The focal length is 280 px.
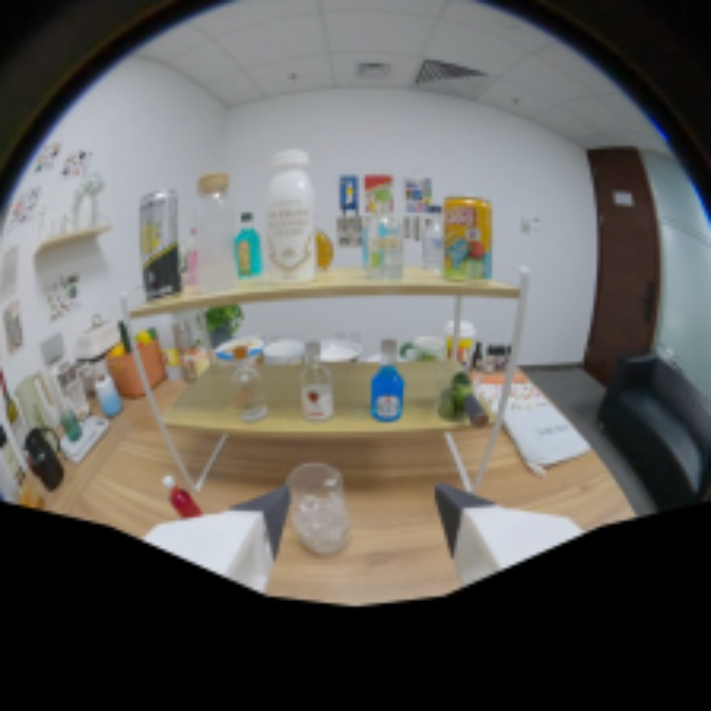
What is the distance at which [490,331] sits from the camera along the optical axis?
2.172m

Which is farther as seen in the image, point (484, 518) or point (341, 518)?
point (341, 518)

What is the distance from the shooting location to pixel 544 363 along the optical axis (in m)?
2.292

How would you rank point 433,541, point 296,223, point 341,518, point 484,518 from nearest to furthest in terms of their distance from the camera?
1. point 484,518
2. point 296,223
3. point 341,518
4. point 433,541

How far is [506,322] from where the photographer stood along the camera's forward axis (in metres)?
2.136

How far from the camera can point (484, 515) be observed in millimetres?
82

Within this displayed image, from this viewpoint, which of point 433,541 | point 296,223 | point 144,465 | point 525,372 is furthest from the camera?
point 525,372

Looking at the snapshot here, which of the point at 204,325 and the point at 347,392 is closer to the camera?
the point at 347,392

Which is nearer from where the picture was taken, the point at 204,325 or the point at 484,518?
the point at 484,518

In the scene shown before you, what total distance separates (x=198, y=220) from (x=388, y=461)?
479 millimetres

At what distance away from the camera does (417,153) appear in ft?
5.361

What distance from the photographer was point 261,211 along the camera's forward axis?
180.7 cm

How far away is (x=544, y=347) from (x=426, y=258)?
99.80 inches

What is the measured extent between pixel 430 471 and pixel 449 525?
1.250 ft

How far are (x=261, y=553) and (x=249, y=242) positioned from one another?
389 mm

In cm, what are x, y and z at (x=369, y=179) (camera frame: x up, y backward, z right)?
(129.9, -171.9, 10.3)

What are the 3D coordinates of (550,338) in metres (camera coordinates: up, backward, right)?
(0.187, -2.186, 1.877)

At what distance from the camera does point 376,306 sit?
2101mm

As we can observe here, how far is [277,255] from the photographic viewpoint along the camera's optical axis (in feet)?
0.847

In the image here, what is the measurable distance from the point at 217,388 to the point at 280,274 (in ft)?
0.843

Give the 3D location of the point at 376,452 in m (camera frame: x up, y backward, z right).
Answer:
(-0.181, -0.507, 0.039)

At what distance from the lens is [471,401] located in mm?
289

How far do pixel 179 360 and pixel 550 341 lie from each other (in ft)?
9.348
